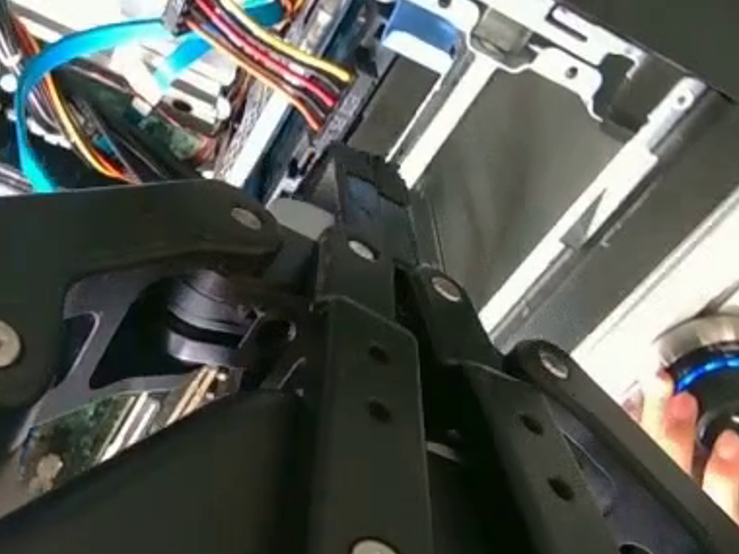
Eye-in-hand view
- Estimate how far from the lens point x=286, y=300 is. Give it in millimetres. Use a full sentence.
- From the viewpoint of this photo, point x=286, y=300 is 109 mm away.
- Next, the distance between point x=228, y=195 and point x=491, y=63. Give it in millimetres. Use a full sentence.
- The straight-line distance between point x=228, y=195 and point x=491, y=63 is 97 mm.
- Tell me how far it is between point x=605, y=67 and point x=640, y=368. Give it in millimetres. Use a full sentence.
- Between point x=605, y=67 and point x=640, y=368, the distance is 323 mm.
- distance from camera to point x=640, y=368, in millimetres? Use a full sentence.
- The z-distance from the camera to point x=640, y=368 is 472 mm.
- Find the distance between point x=605, y=67 and the camera. Give it in millimetres. Use a full sentence.
- Looking through the camera, point x=605, y=67 is about 184 mm away.
- What's the camera's distance to point x=491, y=63, in millimetres? Use a full sentence.
- In this image, the depth of point x=491, y=63 is roughly 187 mm.
- Estimate how far from the lens point x=228, y=195 is. Give it in millimetres. Use a full sentence.
- Looking through the camera, point x=228, y=195 is about 114 mm away.
- How far away does point x=568, y=418 sit from the point where this was shot, in millimetres? Use a full sentence.
- The picture puts point x=568, y=418 at a depth of 113 mm.
